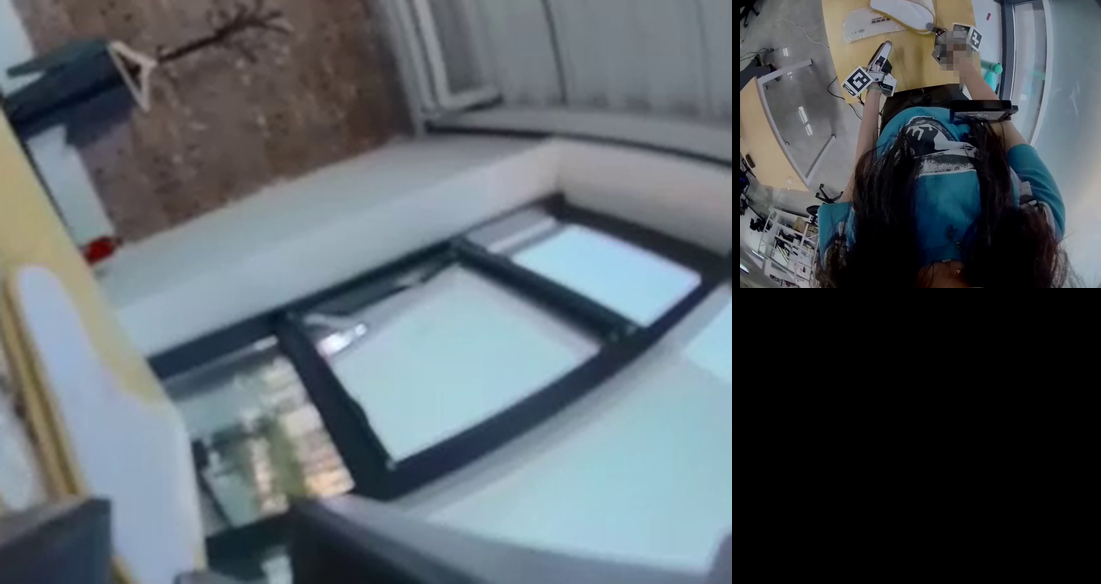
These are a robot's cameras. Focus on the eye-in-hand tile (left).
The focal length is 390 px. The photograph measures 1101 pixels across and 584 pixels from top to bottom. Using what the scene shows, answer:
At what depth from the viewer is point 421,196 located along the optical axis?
5.647 feet

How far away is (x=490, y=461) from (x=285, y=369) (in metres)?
0.901

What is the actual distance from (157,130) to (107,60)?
0.555 m

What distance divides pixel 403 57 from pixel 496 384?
7.545 feet

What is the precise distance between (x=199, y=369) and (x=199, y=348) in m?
0.091

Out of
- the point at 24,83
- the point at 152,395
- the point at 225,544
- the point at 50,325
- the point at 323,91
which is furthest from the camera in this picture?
the point at 323,91

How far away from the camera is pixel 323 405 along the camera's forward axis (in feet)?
3.760

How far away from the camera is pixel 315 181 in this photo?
241.1cm

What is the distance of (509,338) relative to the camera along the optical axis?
1.453m

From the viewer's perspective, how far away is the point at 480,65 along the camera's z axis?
100.76 inches

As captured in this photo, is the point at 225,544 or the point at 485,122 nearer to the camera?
the point at 225,544

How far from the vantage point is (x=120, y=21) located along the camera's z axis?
172.8 centimetres

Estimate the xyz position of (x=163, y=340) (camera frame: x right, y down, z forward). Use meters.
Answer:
(-0.786, 0.197, 1.385)

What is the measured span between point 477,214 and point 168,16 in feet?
6.765

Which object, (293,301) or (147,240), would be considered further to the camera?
(147,240)

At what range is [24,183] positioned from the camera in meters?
0.282

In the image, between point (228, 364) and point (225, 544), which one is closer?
point (225, 544)

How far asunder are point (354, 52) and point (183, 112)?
1220 mm

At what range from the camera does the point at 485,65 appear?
252.2cm

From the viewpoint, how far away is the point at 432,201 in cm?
175.7

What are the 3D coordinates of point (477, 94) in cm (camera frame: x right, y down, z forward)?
(77.5, -123.6, 250.6)

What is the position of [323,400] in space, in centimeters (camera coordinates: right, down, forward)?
(-11.6, 32.6, 116.7)

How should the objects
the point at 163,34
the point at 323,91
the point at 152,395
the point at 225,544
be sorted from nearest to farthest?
the point at 152,395 → the point at 225,544 → the point at 163,34 → the point at 323,91
